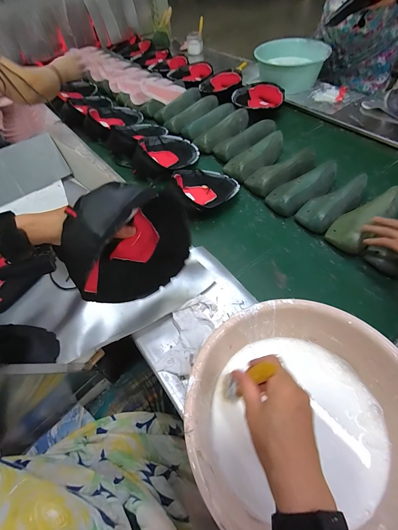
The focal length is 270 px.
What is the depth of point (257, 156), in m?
0.843
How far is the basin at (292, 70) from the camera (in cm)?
122.7
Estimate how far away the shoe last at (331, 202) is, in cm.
72.9
